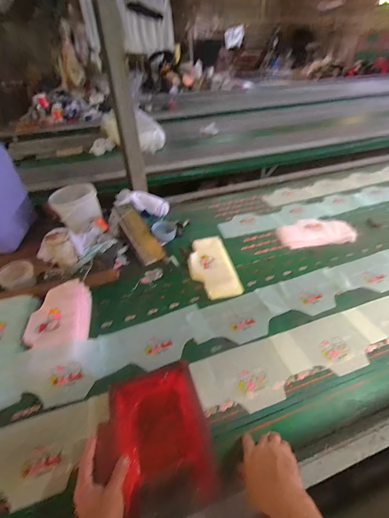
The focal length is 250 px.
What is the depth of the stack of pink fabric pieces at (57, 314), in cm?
78.2
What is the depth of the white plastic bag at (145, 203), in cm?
129.4
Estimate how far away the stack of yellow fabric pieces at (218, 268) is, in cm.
98.7
